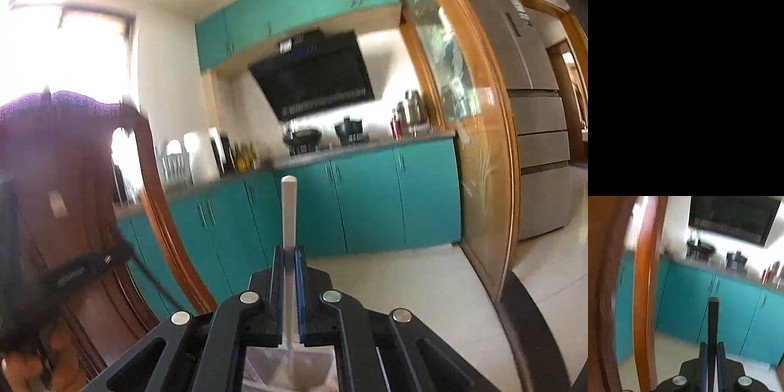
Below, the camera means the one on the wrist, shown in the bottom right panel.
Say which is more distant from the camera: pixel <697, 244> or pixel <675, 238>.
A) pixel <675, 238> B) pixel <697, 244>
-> A)
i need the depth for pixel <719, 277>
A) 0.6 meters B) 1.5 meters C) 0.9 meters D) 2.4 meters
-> B)
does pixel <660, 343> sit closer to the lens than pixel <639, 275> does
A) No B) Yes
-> A)
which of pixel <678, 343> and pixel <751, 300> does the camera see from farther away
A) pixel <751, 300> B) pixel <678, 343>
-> B)
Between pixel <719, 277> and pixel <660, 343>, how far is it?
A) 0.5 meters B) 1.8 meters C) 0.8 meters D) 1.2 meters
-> C)
